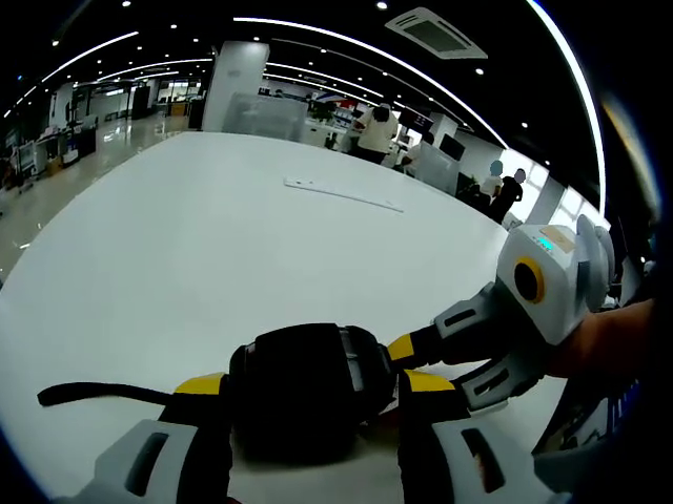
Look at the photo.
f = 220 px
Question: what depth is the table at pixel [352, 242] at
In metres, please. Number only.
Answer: 0.324

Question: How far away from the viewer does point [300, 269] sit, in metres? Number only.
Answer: 0.245

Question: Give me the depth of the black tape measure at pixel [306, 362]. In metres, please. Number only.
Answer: 0.076

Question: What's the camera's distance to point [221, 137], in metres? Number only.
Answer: 0.669

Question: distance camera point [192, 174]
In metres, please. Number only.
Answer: 0.358

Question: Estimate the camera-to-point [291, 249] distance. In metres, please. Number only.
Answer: 0.267

